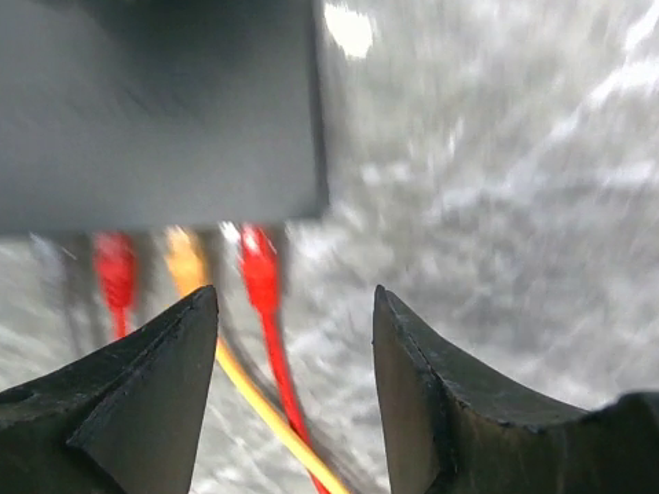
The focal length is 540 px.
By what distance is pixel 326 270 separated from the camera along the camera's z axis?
21.7 centimetres

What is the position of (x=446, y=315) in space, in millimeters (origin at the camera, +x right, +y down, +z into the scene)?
(46, 27, 215)

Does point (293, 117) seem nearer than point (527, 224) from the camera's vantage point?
Yes

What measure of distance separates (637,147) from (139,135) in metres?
0.17

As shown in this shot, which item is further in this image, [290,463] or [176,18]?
[290,463]

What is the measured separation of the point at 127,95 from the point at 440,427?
16.2 centimetres

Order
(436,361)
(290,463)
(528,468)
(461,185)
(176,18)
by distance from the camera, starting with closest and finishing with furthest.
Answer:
(528,468)
(436,361)
(176,18)
(461,185)
(290,463)

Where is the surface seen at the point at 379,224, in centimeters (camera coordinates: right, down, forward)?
(1.9, -0.9, 21.0)

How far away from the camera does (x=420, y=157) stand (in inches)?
7.93

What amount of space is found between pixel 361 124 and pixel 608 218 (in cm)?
9.6

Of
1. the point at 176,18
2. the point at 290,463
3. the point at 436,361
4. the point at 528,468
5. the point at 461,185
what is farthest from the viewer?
the point at 290,463

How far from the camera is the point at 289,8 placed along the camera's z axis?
0.562ft

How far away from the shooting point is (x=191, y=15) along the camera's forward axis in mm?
176

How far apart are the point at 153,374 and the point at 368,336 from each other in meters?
0.14

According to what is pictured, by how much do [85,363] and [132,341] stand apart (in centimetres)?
1.1

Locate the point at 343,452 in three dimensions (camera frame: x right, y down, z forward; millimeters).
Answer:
(6, 88, 236)

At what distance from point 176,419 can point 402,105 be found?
13.7 cm

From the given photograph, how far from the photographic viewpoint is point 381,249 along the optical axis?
0.21 metres

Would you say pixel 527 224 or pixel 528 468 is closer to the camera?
pixel 528 468

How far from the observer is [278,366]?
226 millimetres

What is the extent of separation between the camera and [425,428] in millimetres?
78

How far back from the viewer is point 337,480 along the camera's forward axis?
22.8 cm

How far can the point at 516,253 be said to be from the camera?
205mm
